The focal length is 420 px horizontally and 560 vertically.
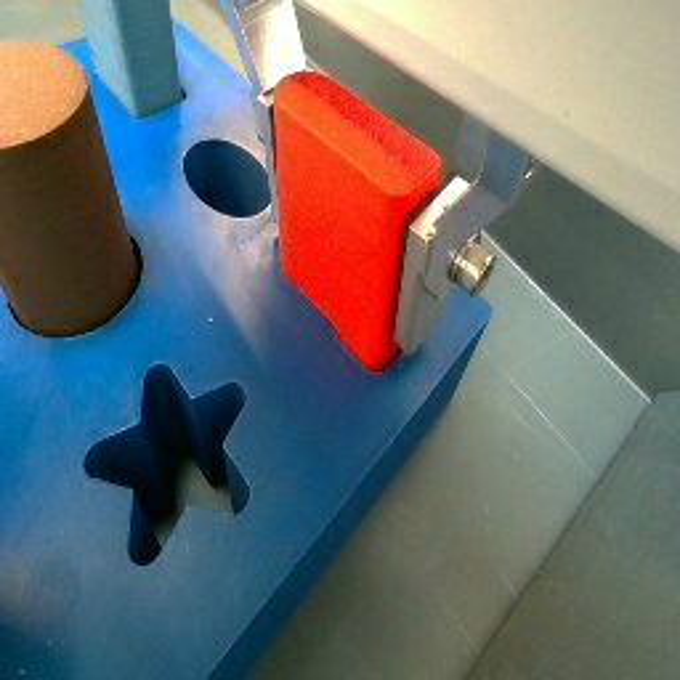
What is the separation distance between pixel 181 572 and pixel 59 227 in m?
0.08

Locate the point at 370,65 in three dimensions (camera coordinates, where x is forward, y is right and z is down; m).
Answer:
(0.291, 0.027, -0.146)

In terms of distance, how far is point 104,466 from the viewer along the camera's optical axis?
12.2cm

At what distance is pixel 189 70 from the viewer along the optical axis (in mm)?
213

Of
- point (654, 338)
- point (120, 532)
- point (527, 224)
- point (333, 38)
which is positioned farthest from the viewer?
point (333, 38)

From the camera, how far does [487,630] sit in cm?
15.3

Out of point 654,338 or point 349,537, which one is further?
point 654,338

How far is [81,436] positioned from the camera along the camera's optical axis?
11.6 cm

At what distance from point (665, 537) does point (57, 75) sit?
223 millimetres

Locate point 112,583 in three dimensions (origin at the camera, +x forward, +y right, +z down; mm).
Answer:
(100, -54, 45)

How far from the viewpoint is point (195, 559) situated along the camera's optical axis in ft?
0.35

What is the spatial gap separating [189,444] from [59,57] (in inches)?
3.96

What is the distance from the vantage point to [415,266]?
10.9 cm

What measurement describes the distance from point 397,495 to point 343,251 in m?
0.09

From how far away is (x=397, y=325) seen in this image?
12.6 cm

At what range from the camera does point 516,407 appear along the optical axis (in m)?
0.20

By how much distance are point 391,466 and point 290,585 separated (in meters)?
0.05

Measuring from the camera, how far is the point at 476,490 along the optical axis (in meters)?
0.18

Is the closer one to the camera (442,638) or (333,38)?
(442,638)

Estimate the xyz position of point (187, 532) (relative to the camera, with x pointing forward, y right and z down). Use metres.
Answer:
(0.109, -0.038, 0.038)

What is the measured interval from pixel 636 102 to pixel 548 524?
151 millimetres

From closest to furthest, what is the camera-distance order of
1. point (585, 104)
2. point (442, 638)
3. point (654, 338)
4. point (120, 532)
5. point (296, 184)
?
point (585, 104) < point (120, 532) < point (296, 184) < point (442, 638) < point (654, 338)

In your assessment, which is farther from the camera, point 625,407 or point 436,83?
point 625,407
